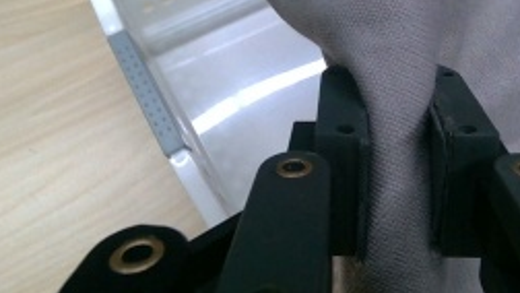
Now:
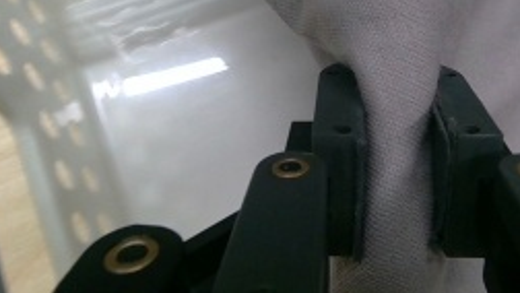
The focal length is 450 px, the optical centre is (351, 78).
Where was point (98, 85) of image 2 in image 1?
[161, 65]
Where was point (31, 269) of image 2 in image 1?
[140, 149]
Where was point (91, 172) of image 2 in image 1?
[167, 96]
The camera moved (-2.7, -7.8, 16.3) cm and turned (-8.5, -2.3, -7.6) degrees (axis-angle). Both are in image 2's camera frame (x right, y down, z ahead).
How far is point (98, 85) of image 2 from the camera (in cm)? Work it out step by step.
Match in image 1: (161, 65)
Lens distortion: small
Corrected for the turn = (161, 65) rotated by (8.5, 2.3, 7.6) degrees = (186, -26)
Shift in y = -26 - 85 = -111 px
Pixels from centre = -26 - 78 = -104 px
Depth = (focal length × move down - pixels from centre × move ahead) / shift = (450 × (-7.8) - (-104) × 16.3) / (-111) = (-3510 - (-1695.2)) / (-111) = -1814.8 / (-111) = 16.3 cm
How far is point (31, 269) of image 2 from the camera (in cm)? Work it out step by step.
Match in image 1: (140, 149)
Lens distortion: small
Corrected for the turn = (140, 149) rotated by (8.5, 2.3, 7.6) degrees = (160, 55)
Shift in y = 55 - 269 = -214 px
Pixels from centre = 55 - 78 = -23 px
Depth = (focal length × move down - pixels from centre × move ahead) / shift = (450 × (-7.8) - (-23) × 16.3) / (-214) = (-3510 - (-374.9)) / (-214) = -3135.1 / (-214) = 14.7 cm
